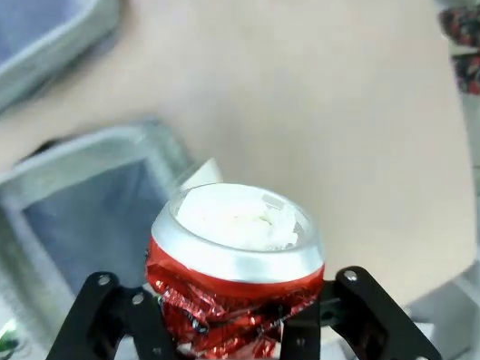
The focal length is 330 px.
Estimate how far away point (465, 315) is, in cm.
148.3
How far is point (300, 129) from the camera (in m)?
0.320
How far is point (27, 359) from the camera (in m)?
0.545
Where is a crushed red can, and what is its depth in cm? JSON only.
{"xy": [229, 293], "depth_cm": 9.2}
